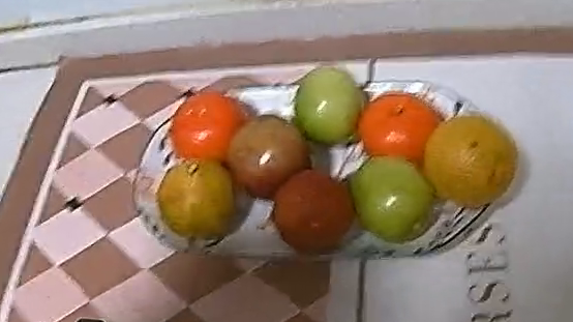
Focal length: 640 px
**Judging by the photo, is the plate at 251,239 more to the left or more to the right than the yellow citrus fruit at 470,164?**
left

**In terms of the image's left and right, which way does the brown fruit at 269,150 go to reach the yellow citrus fruit at 470,164?**
right

**So the gripper opens to 0.038 meters. Is the yellow citrus fruit at 470,164 too wide for it? (yes/no)**
yes

**The direction from the plate at 251,239 to the brown fruit at 269,150 in the image: down or up?**
up

**Looking at the frame, which way is the yellow citrus fruit at 470,164 from the plate at 251,239, up or down?**
up

